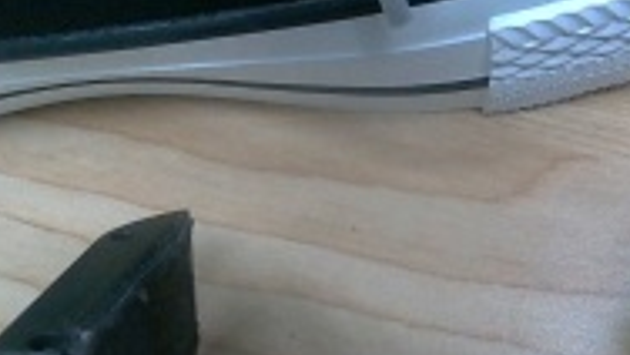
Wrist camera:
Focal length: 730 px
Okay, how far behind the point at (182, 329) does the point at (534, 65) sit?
22 mm
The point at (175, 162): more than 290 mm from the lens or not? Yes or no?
no
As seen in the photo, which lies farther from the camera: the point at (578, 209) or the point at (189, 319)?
the point at (578, 209)
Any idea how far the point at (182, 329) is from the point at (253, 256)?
28 mm
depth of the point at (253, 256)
114 mm
